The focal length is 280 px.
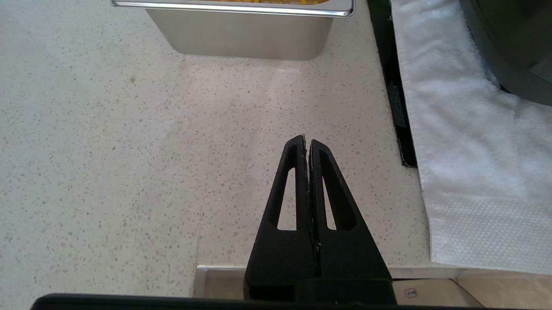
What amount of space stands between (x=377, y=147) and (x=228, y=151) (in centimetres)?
16.8

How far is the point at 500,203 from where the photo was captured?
0.275m

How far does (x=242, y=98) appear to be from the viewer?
1.145ft

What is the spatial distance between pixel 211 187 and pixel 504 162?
0.310m

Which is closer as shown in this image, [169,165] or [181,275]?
[181,275]

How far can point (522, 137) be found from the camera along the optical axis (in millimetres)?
300

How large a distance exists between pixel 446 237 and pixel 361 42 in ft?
0.897

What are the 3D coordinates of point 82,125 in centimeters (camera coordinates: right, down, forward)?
(-23.7, -4.1, 33.7)

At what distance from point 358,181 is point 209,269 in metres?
0.175

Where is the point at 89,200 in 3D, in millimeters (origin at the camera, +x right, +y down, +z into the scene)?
(-200, 45, 296)

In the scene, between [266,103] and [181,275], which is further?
[266,103]

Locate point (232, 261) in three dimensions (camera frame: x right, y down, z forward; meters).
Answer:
(-0.042, 0.098, 0.267)

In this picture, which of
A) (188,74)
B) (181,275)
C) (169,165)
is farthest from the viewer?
(188,74)

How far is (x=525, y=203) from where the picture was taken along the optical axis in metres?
0.273

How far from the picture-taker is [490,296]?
252 millimetres

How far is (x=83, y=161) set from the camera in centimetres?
31.6

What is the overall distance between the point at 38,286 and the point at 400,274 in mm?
343

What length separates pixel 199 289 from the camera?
0.258m

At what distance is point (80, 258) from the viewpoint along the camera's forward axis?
27.1cm

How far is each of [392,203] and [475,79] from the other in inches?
7.64

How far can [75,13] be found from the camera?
0.427 meters

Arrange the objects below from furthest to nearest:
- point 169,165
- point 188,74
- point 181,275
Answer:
point 188,74
point 169,165
point 181,275

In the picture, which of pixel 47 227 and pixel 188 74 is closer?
pixel 47 227
